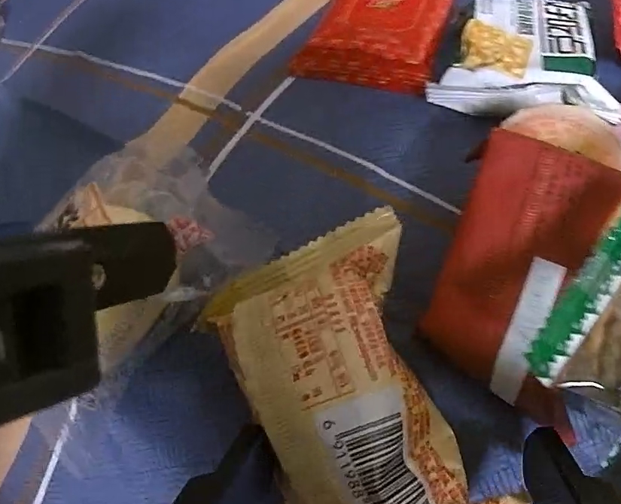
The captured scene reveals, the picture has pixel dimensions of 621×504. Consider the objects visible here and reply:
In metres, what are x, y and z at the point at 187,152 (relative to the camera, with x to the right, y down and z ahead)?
(-0.052, -0.042, 0.185)

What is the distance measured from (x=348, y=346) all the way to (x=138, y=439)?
0.303ft

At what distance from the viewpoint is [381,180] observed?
0.523 feet

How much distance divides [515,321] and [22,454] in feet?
0.610

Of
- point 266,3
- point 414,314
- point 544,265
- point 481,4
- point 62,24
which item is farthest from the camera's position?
point 62,24

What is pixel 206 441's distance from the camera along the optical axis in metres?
0.135

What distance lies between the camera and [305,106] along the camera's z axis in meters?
0.182

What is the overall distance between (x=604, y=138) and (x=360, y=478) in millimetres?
111

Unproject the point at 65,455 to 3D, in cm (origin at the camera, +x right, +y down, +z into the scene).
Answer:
(-9.5, 7.1, 14.4)

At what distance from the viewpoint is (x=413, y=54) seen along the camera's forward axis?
0.171m

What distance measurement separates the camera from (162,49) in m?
0.225

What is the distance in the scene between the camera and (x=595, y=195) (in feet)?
0.324

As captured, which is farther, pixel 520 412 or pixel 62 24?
pixel 62 24

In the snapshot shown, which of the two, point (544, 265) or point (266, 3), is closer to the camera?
point (544, 265)

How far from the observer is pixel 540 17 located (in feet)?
0.498

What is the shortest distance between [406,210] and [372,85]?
0.199 feet

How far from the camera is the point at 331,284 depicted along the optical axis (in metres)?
0.104

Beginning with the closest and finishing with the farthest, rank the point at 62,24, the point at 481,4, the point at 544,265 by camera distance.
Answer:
the point at 544,265 → the point at 481,4 → the point at 62,24

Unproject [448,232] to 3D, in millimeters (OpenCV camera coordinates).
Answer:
(45, -7, 146)

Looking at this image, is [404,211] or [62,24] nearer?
[404,211]

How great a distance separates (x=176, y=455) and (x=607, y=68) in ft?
0.749

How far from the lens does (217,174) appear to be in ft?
0.578

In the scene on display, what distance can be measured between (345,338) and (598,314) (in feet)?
0.172
